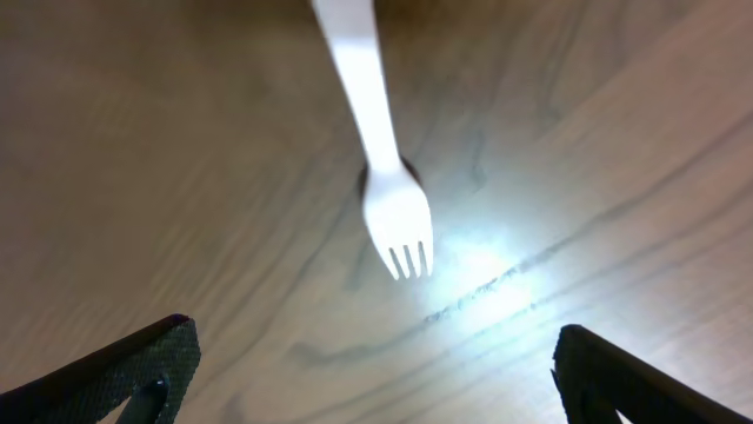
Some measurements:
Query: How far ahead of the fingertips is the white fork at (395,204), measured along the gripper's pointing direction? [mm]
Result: 71
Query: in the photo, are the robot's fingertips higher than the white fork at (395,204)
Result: no
